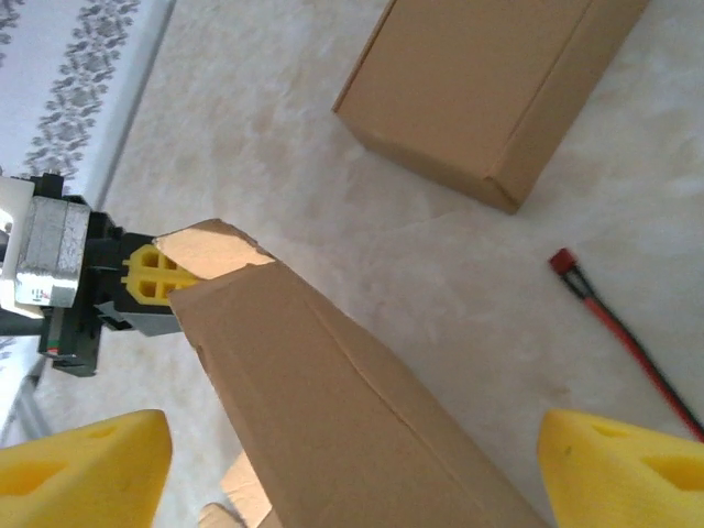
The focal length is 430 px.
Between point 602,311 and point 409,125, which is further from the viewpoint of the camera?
point 409,125

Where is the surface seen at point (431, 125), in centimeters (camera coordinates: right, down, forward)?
(5.0, -9.1, 27.4)

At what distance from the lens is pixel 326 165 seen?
40.0 cm

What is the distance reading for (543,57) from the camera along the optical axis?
9.32 inches

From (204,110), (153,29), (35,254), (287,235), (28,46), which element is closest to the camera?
(35,254)

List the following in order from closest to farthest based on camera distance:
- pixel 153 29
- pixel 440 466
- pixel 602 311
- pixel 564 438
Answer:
pixel 564 438 < pixel 440 466 < pixel 602 311 < pixel 153 29

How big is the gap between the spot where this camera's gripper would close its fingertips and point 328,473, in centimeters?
4.5

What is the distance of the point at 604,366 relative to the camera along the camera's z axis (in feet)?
0.765

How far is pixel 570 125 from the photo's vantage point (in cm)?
27.0

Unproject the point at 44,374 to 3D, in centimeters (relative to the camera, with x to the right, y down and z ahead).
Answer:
(-50.7, 17.5, 70.6)

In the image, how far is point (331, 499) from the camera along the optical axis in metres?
0.123

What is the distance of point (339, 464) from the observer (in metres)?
0.131

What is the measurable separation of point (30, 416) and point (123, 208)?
0.385 metres

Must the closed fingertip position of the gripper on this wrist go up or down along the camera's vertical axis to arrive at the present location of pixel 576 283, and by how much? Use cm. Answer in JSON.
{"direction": "up", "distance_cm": 2.7}

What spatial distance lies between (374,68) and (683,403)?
277 mm

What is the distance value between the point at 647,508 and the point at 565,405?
7.84 inches

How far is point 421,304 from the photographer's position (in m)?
0.310

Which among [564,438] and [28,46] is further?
[28,46]

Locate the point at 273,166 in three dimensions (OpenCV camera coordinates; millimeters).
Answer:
(-82, -106, 449)

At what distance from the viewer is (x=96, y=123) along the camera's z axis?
2.361ft

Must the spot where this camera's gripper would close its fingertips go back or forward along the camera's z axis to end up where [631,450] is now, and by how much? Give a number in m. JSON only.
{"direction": "back", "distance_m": 0.022}

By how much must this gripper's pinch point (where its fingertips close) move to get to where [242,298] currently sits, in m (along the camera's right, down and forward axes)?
(-0.046, -0.023, 0.085)

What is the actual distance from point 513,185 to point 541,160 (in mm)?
27

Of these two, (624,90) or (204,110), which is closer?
(624,90)

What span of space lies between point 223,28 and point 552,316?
56.3cm

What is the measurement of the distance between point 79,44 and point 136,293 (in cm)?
63.7

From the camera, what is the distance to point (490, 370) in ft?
0.887
